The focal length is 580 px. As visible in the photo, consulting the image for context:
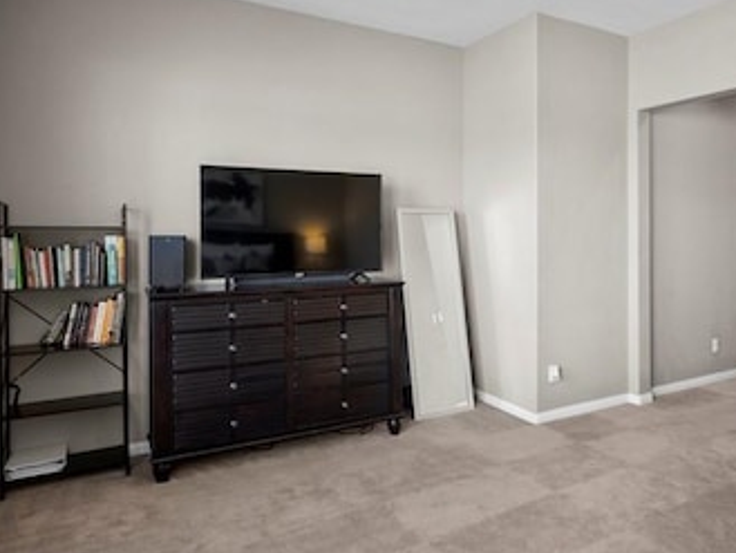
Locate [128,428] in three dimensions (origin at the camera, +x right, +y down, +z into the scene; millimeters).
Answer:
(-1310, 838, 3589)

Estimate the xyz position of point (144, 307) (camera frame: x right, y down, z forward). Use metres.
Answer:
(-1.29, 0.16, 3.70)

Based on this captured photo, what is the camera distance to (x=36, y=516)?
9.96 ft

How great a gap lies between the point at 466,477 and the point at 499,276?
1641 mm

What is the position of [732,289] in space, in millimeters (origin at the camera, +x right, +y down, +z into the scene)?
(3284, 121, 4790)

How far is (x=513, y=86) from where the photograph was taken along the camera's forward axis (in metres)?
4.04

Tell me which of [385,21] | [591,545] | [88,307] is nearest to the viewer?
[591,545]

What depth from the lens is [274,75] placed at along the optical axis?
3.98 meters

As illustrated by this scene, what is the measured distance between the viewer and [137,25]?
362cm

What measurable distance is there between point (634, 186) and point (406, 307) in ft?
6.53

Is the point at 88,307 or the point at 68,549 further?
the point at 88,307

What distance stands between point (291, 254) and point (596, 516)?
2319 mm

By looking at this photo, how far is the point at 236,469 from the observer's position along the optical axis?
3454mm

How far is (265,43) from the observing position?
3.94 meters

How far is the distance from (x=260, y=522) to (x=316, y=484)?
1.39 ft

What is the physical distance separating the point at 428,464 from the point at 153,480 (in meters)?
1.47

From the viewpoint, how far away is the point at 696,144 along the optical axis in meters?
4.50

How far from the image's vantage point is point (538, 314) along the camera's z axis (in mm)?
3928

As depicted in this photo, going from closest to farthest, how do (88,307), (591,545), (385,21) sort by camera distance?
(591,545)
(88,307)
(385,21)

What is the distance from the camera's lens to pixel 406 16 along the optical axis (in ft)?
13.1

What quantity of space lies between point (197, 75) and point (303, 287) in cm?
152

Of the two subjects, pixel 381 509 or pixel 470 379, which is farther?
pixel 470 379

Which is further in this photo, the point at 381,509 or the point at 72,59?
the point at 72,59
